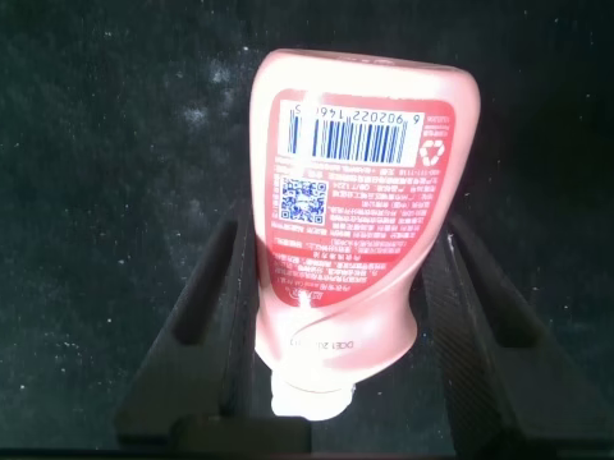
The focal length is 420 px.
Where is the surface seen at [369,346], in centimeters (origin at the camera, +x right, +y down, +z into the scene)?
(1.8, 3.5, 12.3)

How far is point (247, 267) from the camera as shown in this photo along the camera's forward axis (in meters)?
0.11

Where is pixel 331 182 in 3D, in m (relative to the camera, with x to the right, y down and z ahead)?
(0.006, -0.011, 0.097)

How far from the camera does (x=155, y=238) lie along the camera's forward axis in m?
0.13

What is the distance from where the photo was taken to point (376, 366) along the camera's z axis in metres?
0.13

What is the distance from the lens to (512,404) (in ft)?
0.25

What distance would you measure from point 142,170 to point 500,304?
3.94 inches

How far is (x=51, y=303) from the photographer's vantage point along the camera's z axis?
0.452 ft

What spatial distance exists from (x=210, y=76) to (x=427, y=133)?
0.06 meters

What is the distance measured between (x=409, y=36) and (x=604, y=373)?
13.2cm

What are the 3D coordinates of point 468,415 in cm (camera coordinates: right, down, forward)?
(3.6, 4.1, 9.1)

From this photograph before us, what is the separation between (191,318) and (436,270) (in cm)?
6.7

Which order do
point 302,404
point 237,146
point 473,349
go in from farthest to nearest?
point 302,404 > point 237,146 > point 473,349

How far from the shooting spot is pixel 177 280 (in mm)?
132

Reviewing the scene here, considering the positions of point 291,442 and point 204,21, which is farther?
point 204,21

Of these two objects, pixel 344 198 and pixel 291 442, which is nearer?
pixel 291 442

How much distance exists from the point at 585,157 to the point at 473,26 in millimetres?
48

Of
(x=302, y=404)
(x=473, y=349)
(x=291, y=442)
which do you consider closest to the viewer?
(x=291, y=442)

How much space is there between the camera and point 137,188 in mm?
119

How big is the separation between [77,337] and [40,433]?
0.186 feet

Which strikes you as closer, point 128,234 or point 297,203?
point 297,203

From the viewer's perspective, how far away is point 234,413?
0.08m

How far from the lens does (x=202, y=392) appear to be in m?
0.08
